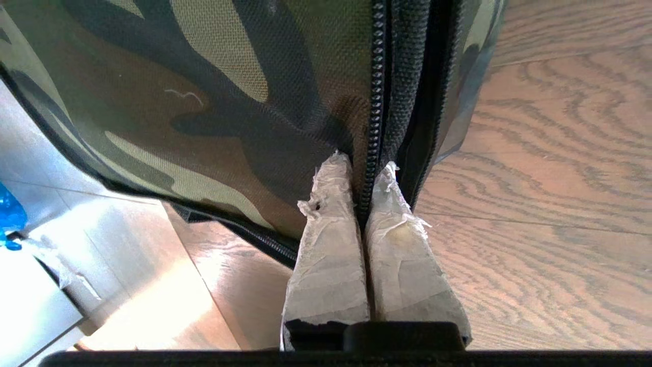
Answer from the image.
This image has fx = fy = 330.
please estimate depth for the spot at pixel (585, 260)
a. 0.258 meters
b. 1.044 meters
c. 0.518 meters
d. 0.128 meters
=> a. 0.258 meters
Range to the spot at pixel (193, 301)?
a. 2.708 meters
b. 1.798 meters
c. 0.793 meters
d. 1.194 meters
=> c. 0.793 meters
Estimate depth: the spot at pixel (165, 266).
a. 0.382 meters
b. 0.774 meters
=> b. 0.774 meters
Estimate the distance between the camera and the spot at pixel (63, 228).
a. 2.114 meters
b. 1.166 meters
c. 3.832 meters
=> b. 1.166 meters
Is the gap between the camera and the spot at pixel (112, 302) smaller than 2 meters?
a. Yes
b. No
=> a. Yes
